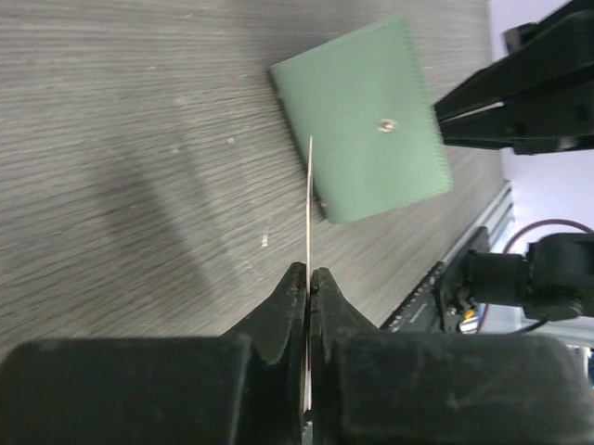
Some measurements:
How much larger is the depth of the point at (441, 324) than that of the point at (413, 105)? Answer: Approximately 209 mm.
Quick one: depth of the point at (468, 26)? Answer: Approximately 522 mm.
For this image, determine the depth of the point at (186, 141). Answer: Approximately 187 mm.
how far is the point at (90, 368) from the point at (441, 324) in real life Answer: Approximately 436 mm.
How far does the camera sit from the point at (462, 300)? Answer: Approximately 450 mm.
What depth would a depth sensor at the camera report for the point at (90, 368)? Answer: Approximately 33 mm.
Report the depth value at the point at (268, 365). Answer: Approximately 43 mm.
